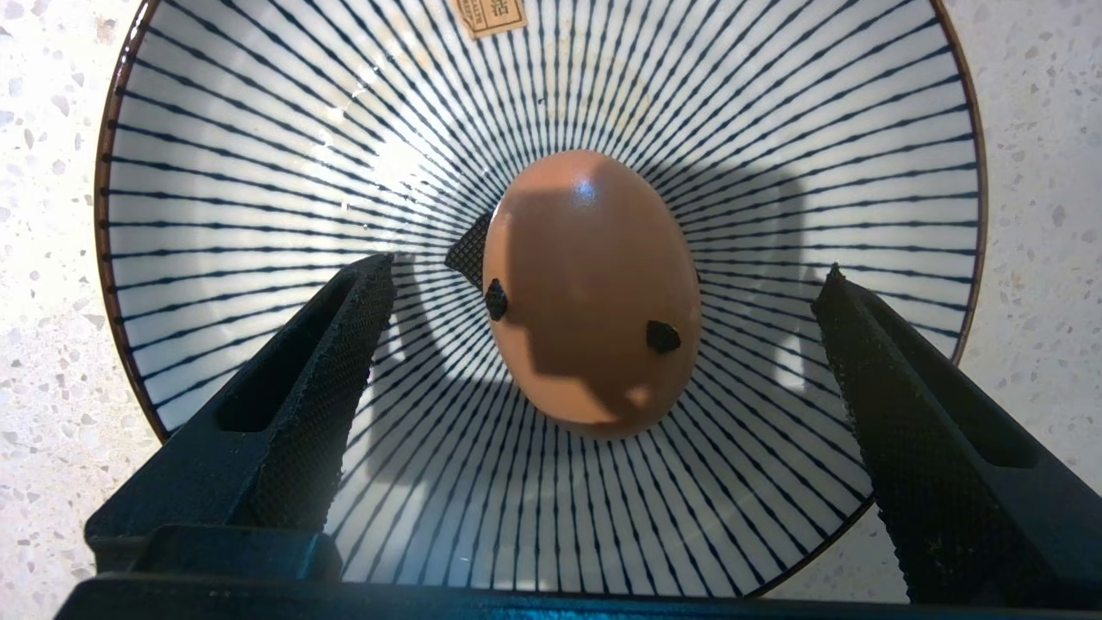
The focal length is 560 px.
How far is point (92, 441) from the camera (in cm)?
14.6
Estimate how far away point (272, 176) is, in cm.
12.4
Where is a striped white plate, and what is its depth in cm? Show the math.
Position in the image: (216, 129)
Endpoints: (105, 298), (975, 298)
Size in the image = 975 - 105 = 870 px
Real size ~ 17.8 cm
Distance from the camera = focal length * real size / size in the image = 560 * 17.8 / 870 = 11.5 cm
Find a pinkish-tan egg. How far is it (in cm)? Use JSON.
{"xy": [590, 294], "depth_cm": 9.7}
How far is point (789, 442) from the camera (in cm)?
13.7
